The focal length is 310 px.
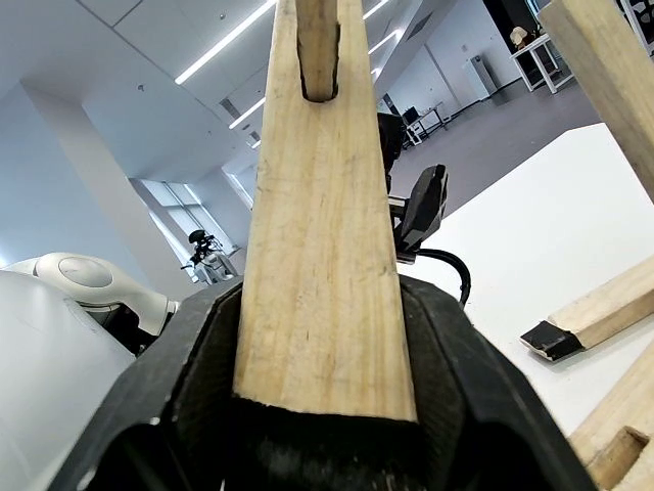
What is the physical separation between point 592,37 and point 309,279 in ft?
0.738

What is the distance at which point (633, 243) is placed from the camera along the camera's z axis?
305 millimetres

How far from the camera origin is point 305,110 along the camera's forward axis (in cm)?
10.0

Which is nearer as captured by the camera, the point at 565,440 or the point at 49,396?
the point at 565,440

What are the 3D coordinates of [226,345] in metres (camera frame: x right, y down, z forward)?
(-0.022, 0.018, 0.070)

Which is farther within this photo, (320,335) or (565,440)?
(320,335)

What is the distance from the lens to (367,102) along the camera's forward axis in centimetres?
10.1

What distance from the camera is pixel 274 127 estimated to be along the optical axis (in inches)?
3.91

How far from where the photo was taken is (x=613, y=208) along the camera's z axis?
367 mm

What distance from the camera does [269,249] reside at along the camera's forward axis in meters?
0.083

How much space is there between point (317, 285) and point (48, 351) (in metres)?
0.220

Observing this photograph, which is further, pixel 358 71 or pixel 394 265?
pixel 358 71

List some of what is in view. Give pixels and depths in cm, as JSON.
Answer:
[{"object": "tilted leg", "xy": [322, 205], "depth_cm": 8.8}]

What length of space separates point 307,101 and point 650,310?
301 mm

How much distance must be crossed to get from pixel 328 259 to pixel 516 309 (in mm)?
336

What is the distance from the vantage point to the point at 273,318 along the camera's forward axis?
75mm

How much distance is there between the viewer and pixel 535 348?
0.267 meters

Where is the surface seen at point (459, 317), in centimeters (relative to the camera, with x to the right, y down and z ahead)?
(2.9, 1.1, 6.6)
